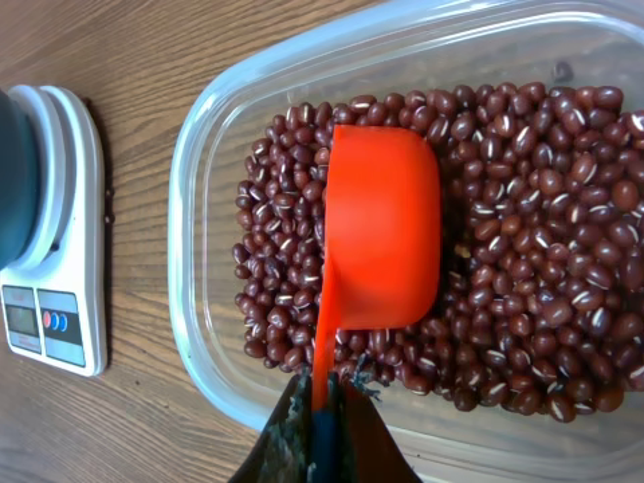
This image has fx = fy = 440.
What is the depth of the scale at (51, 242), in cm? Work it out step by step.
Real size ≈ 21.5 cm
Edge pixels: (49, 86), (53, 365)
Size in pixels = √((53 − 49)² + (365 − 86)²) = 279 px
Depth = focal length × real size ÷ size in pixels = 440 × 21.5 ÷ 279 = 33.9 cm
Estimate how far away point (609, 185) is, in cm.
11.2
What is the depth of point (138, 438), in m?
0.297
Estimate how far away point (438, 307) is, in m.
0.131
